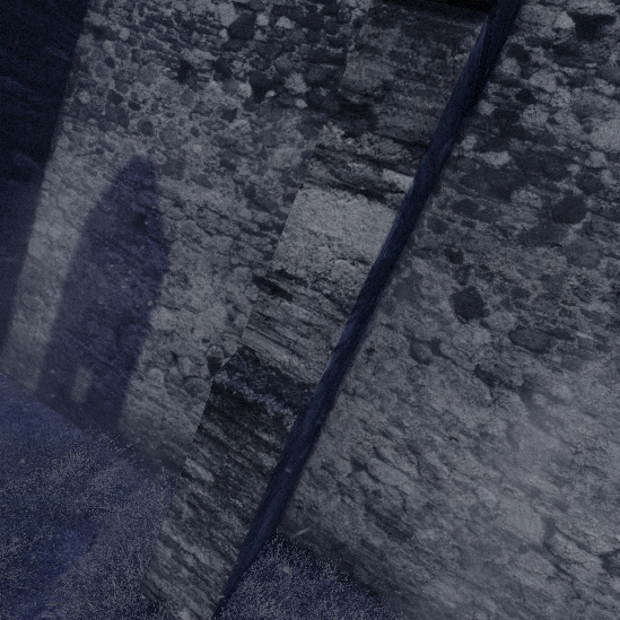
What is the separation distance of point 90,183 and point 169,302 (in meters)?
1.70

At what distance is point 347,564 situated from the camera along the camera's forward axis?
3.56 metres

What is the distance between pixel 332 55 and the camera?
3.15m

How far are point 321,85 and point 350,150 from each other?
1555 mm

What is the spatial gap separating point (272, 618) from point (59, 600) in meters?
1.67

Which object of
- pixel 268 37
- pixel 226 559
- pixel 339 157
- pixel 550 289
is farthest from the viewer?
pixel 268 37

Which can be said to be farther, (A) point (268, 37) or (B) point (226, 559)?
(A) point (268, 37)

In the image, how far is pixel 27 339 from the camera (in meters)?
4.83

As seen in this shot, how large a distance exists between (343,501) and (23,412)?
397cm

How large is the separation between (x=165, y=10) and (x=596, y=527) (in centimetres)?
612

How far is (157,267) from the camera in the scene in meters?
4.02

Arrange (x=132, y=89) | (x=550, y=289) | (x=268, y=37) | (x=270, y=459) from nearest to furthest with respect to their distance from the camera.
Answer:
(x=270, y=459) < (x=550, y=289) < (x=268, y=37) < (x=132, y=89)

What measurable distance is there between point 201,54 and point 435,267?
10.2ft

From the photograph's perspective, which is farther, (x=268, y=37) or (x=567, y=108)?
(x=268, y=37)

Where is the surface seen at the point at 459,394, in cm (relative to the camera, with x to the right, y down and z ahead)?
(128, 72, 304)

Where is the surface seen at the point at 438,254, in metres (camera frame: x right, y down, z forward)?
(1.09, -0.47, 2.99)

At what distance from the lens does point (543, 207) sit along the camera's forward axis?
2.70m

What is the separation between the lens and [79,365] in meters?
4.55

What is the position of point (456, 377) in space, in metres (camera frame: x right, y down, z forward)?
(1.26, 0.58, 3.04)

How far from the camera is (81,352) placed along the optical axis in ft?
14.8

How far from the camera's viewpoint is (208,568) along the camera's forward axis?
2.58 m

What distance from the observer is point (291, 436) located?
2.34 meters

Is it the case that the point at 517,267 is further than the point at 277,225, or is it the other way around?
the point at 277,225
